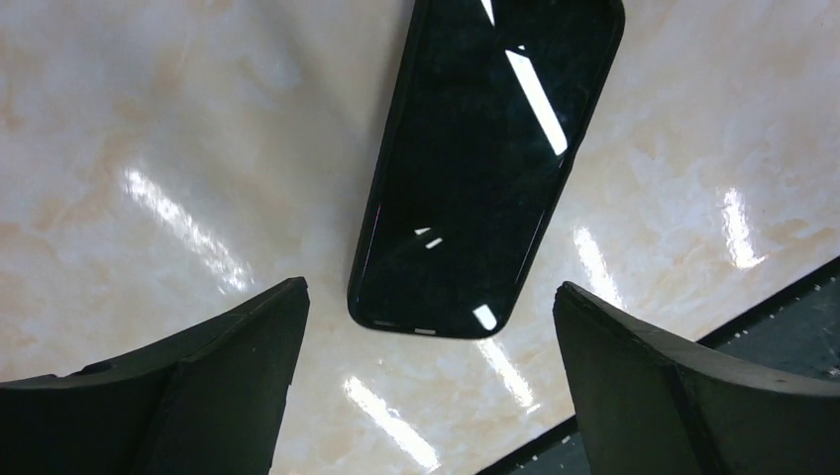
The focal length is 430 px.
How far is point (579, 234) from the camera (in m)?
0.20
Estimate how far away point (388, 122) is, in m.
0.15
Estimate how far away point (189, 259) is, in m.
0.17
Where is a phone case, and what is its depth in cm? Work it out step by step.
Location: (369, 223)
Edge pixels: (382, 138), (566, 181)
Span in pixels = √((566 − 382)² + (181 − 138)²) = 189 px
Actual span ≈ 7.6 cm
Depth = focal length × actual span / span in pixels = 430 × 7.6 / 189 = 17.3 cm
